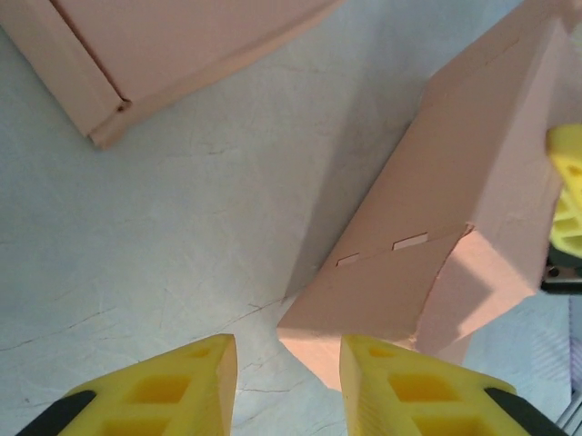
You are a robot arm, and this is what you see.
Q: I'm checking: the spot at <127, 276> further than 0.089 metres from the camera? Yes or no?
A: yes
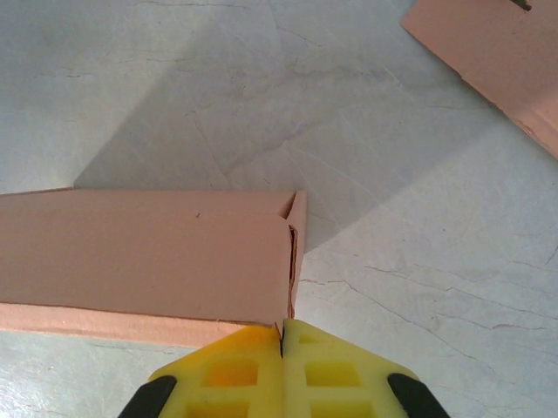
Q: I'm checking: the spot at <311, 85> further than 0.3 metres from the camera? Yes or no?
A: no
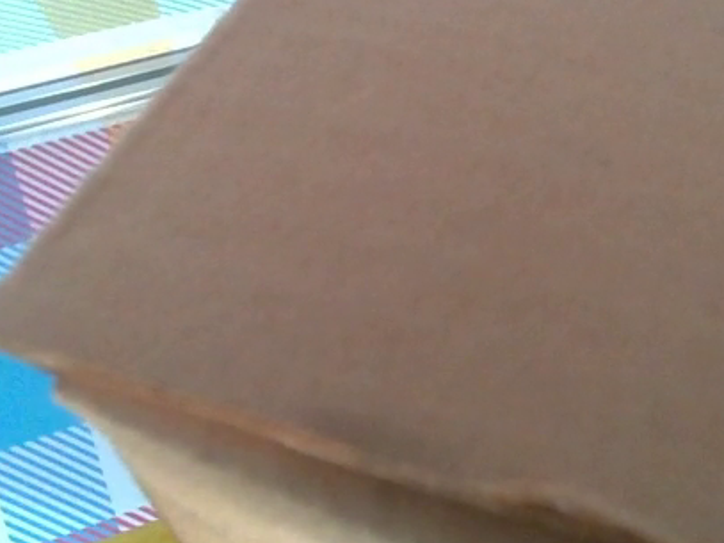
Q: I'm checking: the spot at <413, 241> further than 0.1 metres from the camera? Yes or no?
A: no
